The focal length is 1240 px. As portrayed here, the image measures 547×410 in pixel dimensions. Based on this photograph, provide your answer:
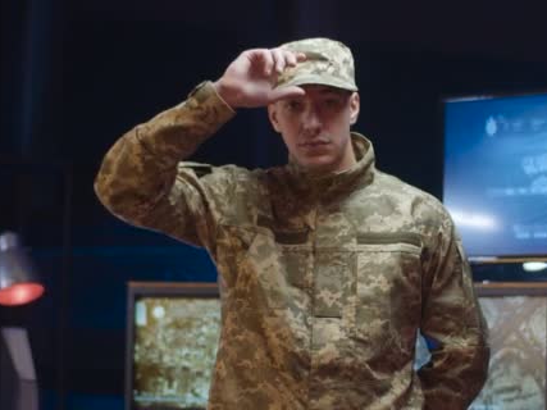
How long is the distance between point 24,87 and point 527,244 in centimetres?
252

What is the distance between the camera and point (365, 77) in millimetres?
4249

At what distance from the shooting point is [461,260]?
2.23 m

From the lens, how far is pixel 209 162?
184 inches

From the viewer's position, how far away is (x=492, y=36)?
4121 mm

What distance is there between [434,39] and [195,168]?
221 centimetres

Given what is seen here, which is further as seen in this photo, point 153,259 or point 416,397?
point 153,259

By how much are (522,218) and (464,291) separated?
107cm

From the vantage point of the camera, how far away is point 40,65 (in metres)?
5.04

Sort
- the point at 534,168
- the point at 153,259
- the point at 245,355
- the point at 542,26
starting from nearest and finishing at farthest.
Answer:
the point at 245,355
the point at 534,168
the point at 542,26
the point at 153,259

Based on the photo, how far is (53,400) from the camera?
4985 millimetres

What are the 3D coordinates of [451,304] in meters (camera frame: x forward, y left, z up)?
(2.18, -0.31, -0.17)

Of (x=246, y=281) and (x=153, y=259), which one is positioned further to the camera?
(x=153, y=259)

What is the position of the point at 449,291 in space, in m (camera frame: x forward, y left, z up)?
(2.18, -0.31, -0.15)

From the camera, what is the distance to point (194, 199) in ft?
6.92

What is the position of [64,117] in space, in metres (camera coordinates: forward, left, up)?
(5.07, 0.84, 0.36)

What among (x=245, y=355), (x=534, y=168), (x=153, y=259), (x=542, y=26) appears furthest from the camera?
(x=153, y=259)

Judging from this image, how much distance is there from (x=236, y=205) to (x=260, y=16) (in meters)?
2.53

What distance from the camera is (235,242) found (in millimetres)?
2123

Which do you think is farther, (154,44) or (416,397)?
(154,44)

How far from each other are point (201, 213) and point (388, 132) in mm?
2143

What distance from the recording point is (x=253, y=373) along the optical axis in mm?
2053

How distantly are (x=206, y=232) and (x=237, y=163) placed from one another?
2475 millimetres
